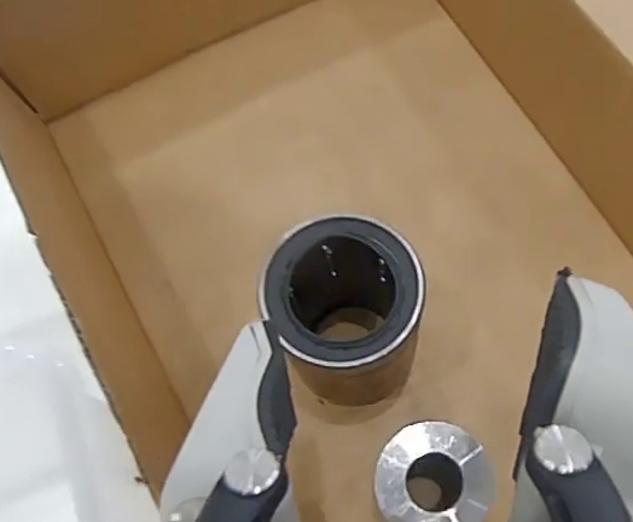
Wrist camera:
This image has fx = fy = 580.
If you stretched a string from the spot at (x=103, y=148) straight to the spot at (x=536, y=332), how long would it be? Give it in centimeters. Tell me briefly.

Around 21.5 cm.

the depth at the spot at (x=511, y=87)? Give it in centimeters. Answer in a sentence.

Its depth is about 27.5 cm.

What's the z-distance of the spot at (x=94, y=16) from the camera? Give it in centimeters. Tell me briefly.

Close to 27.2 cm.

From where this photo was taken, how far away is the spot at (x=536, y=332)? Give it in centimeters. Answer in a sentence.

I'd say 23.2 cm.

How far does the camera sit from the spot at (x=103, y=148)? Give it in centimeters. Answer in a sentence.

Its depth is about 29.6 cm.

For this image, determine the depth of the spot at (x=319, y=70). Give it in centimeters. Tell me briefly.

Depth: 29.7 cm.

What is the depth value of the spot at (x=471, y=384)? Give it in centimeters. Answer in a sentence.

The camera is 22.8 cm from the spot at (x=471, y=384).

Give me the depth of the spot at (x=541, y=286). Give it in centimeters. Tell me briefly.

Somewhere near 23.9 cm.

